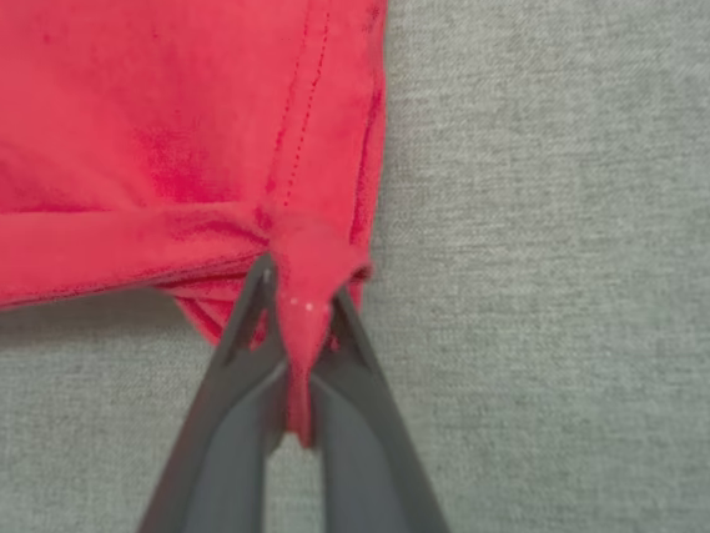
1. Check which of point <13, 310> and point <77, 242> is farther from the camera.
Point <13, 310>
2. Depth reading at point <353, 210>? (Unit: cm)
13 cm
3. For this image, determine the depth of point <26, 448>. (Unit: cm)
15 cm
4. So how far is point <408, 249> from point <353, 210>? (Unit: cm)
2 cm
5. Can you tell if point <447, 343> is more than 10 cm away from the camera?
Yes
